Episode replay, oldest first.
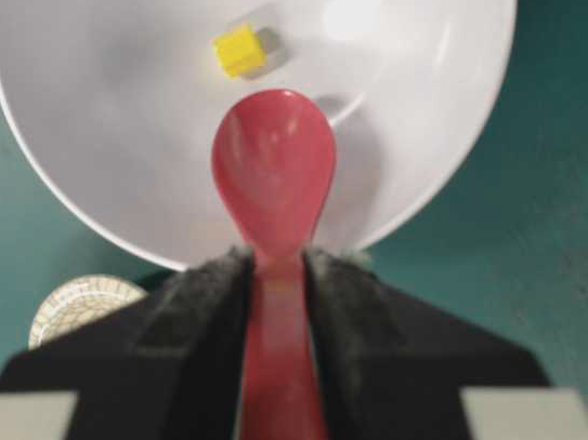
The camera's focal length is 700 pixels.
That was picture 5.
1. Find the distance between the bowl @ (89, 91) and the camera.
~224 mm
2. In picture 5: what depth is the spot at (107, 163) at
~219 mm
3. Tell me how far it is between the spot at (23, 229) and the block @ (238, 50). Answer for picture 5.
~120 mm
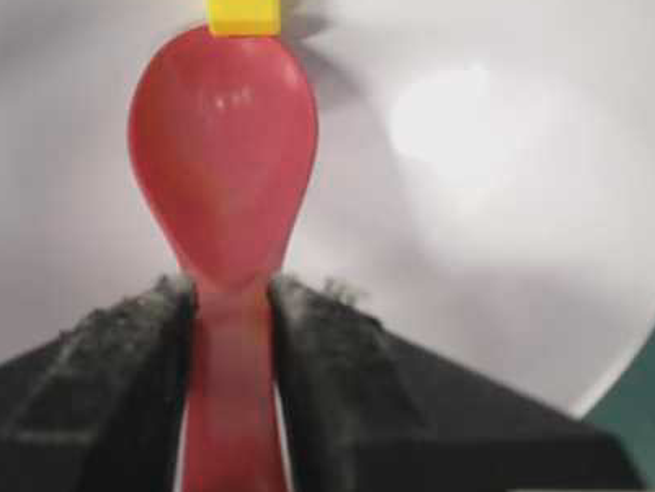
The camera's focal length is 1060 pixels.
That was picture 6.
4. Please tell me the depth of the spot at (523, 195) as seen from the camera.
~209 mm
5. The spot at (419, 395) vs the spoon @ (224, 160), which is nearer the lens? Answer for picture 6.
the spot at (419, 395)
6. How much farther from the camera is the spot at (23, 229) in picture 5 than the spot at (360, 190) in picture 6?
55 mm
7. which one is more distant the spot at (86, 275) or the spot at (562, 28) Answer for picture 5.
the spot at (86, 275)
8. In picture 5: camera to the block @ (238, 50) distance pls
~228 mm
